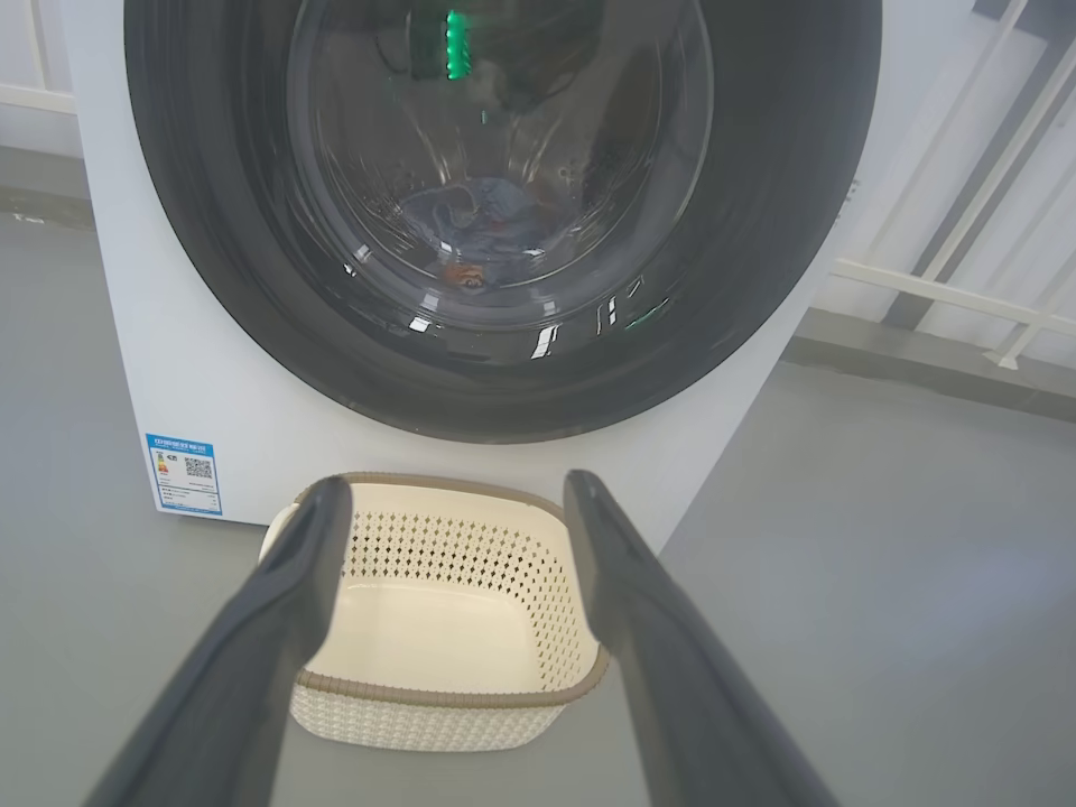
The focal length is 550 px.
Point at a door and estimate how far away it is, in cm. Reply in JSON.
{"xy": [799, 223], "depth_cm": 37.1}
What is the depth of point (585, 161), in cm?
41.4
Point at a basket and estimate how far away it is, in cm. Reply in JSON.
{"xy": [441, 717], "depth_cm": 38.8}
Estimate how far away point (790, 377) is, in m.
1.255
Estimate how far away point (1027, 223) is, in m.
1.303
